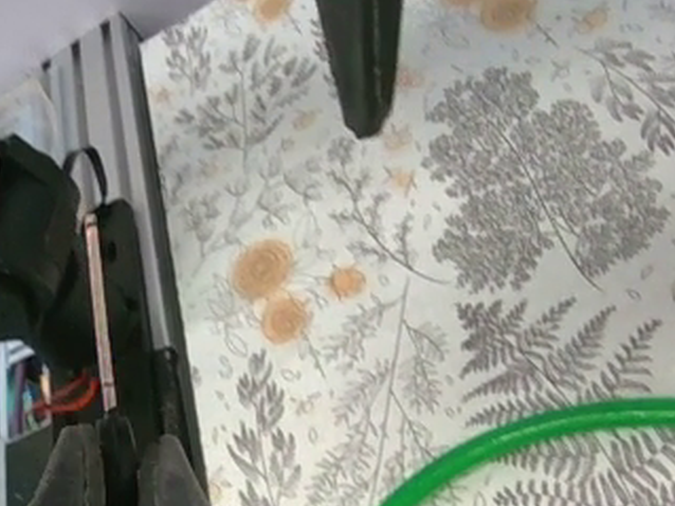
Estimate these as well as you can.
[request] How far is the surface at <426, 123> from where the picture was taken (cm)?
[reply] roughly 54.8 centimetres
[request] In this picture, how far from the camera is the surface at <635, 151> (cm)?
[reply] roughly 48.6 centimetres
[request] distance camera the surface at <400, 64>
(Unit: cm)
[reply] roughly 58.0 centimetres
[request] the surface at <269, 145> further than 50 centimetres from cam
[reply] yes
